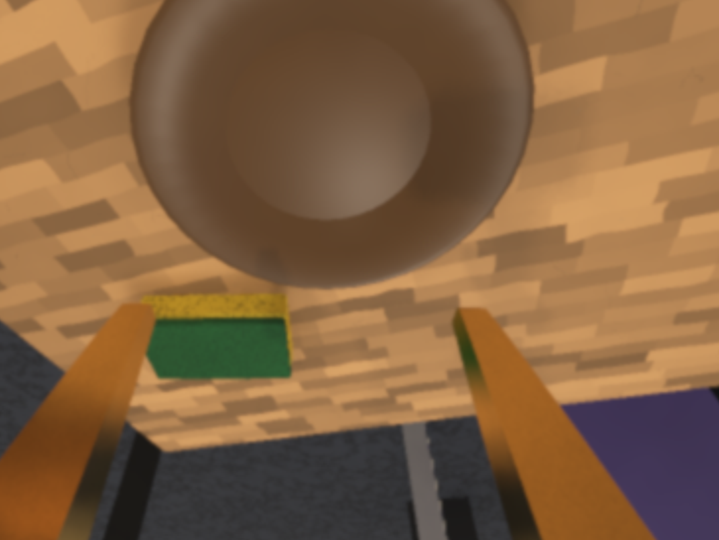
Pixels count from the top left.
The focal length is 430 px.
measured depth of the plate at (331, 101): 16.8 cm.
measured depth of the sponge at (221, 336): 23.7 cm.
measured depth of the surface at (517, 46): 14.6 cm.
measured depth of the surface at (56, 330): 26.1 cm.
measured depth of the surface at (197, 282): 24.0 cm.
